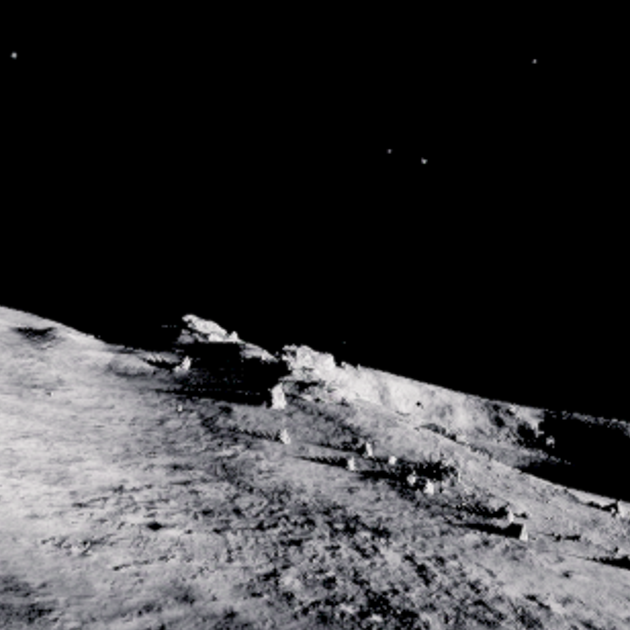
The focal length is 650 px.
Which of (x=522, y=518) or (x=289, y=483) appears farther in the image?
(x=522, y=518)

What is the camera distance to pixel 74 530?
20421 mm

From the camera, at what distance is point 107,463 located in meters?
36.1

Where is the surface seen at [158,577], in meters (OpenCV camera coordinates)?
(-4.53, 7.64, 17.89)

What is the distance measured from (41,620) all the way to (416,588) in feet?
50.8

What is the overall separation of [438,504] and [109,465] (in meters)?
26.4

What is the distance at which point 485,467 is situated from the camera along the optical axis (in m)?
73.0

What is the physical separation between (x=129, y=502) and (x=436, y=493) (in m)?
34.1

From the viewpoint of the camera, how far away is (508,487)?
208 ft

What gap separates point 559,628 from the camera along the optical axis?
22.9 metres

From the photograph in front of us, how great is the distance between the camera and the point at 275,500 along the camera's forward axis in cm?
3691

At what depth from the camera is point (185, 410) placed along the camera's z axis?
70.3m

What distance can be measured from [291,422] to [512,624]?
53314 millimetres

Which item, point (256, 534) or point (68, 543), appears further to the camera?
point (256, 534)

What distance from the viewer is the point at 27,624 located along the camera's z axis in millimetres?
11761

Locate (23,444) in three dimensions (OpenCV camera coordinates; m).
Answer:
(-15.79, 7.22, 33.20)

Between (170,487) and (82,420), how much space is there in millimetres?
23326

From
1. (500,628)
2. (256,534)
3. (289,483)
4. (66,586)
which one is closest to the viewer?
(66,586)

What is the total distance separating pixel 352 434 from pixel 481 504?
2146 centimetres

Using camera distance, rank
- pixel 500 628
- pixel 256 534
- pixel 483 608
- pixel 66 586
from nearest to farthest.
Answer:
pixel 66 586 < pixel 500 628 < pixel 483 608 < pixel 256 534

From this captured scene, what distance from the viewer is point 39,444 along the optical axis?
115 feet

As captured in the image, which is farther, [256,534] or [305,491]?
[305,491]

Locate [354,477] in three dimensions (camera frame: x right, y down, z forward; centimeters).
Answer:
(304, 1406, 5502)
